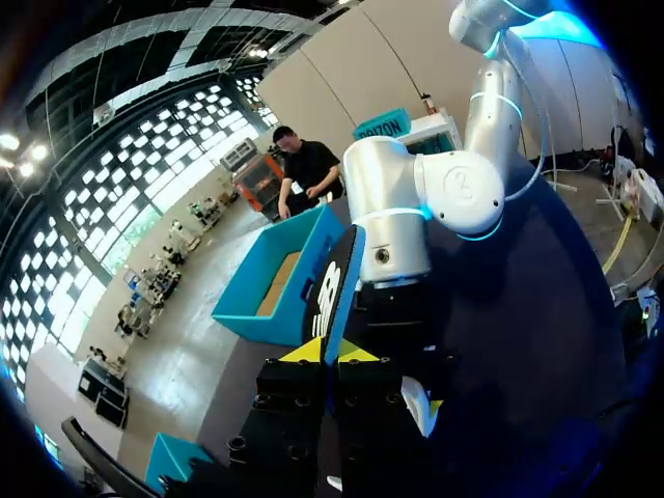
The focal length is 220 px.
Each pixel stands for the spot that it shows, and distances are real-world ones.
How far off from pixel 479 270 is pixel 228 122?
7757 mm

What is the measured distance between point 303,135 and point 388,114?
1.234 metres

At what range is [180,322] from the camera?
3362 mm

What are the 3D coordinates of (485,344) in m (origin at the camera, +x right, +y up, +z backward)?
(0.249, -0.146, -0.266)

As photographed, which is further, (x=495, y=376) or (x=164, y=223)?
(x=164, y=223)

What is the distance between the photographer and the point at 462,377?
0.837 ft

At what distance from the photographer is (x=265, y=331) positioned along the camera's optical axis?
470mm

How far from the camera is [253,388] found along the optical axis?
460 millimetres

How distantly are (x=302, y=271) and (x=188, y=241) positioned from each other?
7.241 m

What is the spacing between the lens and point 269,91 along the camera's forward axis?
74.91 inches

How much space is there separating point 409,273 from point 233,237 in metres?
4.929

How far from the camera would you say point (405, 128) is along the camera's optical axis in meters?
1.279

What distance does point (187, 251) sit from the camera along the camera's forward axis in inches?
237.37

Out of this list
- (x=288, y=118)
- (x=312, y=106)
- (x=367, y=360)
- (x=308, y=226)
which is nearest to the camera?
(x=367, y=360)

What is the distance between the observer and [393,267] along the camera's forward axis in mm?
234

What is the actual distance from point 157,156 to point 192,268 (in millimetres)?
3555

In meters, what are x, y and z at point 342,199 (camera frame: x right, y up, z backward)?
(0.055, 0.238, -0.937)

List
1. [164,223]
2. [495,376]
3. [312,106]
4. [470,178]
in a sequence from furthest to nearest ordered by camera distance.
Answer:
[164,223] > [312,106] > [495,376] > [470,178]

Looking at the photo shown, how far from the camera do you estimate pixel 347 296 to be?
0.102 meters

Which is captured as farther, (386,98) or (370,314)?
(386,98)

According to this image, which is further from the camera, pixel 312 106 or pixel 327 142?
pixel 327 142

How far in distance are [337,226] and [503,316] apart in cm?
49.3

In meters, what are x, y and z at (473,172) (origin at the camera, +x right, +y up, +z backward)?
(0.154, 0.088, -0.188)
